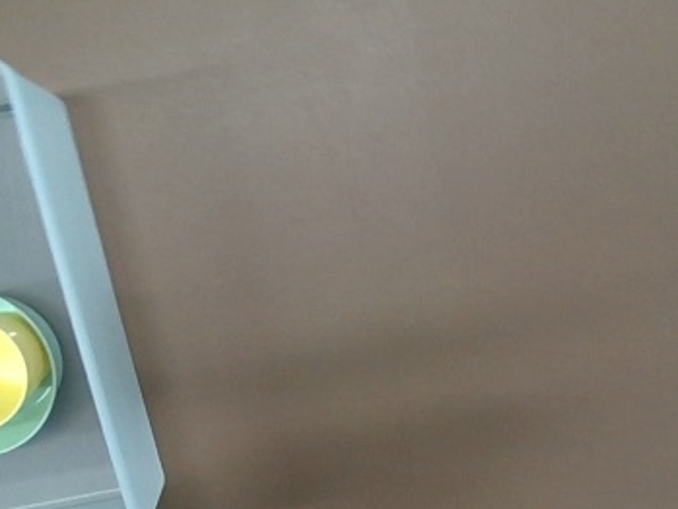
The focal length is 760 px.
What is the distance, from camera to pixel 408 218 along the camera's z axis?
1.825ft

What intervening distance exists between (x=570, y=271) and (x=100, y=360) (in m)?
0.339

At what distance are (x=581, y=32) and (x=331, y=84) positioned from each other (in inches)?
7.10

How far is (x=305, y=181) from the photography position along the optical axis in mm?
554

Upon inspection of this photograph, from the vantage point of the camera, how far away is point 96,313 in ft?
1.656

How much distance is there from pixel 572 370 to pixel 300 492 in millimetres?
233

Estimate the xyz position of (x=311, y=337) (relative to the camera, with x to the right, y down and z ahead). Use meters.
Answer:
(-0.020, 0.063, 0.566)

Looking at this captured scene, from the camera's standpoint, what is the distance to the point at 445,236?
55.7 centimetres

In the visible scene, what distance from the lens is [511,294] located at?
1.840ft

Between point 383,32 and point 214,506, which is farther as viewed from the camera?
point 214,506

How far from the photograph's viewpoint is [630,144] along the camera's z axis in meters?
0.549

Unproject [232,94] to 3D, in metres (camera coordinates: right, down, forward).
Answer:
(-0.074, -0.111, 0.549)

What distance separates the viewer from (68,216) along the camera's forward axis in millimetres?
497

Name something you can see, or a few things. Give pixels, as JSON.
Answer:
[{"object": "clear bin", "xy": [92, 317]}]

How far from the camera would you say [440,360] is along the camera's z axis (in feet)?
1.859

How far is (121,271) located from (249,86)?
6.40 inches
